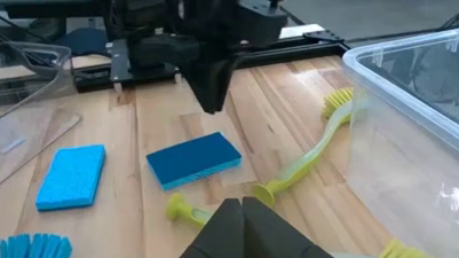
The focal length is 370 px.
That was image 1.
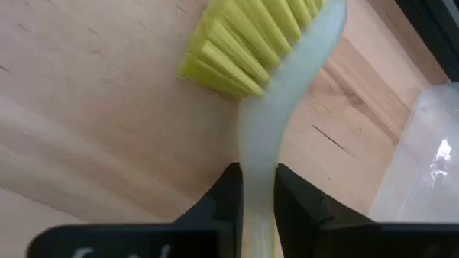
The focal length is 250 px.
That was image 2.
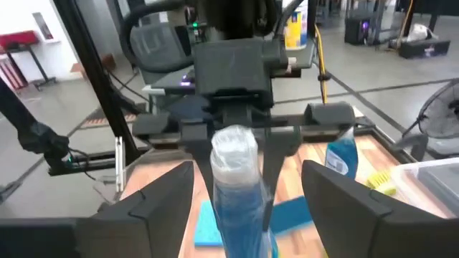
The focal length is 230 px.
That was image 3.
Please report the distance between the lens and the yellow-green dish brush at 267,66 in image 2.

About 0.094 m

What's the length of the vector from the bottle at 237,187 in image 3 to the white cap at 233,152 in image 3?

About 0.023 m

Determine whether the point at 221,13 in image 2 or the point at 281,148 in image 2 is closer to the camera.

The point at 221,13 in image 2

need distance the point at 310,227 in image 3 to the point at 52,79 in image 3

About 5.926 m

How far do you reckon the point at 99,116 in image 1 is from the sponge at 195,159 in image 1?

About 0.210 m

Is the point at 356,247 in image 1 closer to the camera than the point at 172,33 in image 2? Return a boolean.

False

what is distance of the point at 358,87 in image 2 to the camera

About 0.134 m

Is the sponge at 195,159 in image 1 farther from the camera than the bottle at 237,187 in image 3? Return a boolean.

True

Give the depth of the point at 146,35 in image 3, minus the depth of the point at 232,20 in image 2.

1.626 m

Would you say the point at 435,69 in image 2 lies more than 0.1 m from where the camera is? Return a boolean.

True

